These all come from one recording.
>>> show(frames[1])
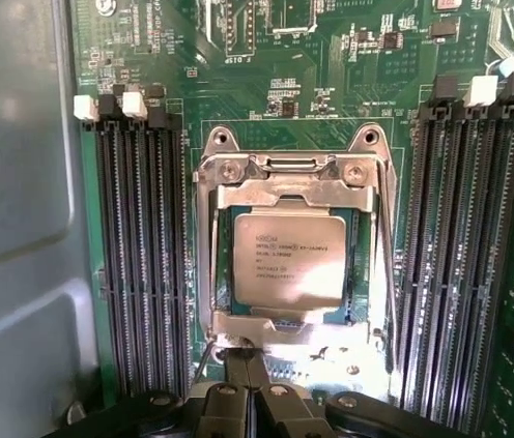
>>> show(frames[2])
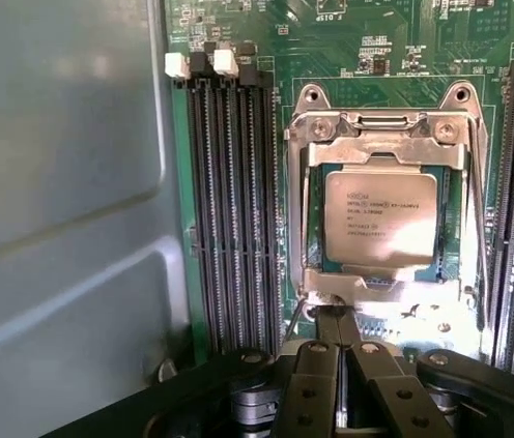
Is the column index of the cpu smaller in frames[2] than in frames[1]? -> no
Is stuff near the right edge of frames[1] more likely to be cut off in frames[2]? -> yes
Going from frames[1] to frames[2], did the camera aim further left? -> yes
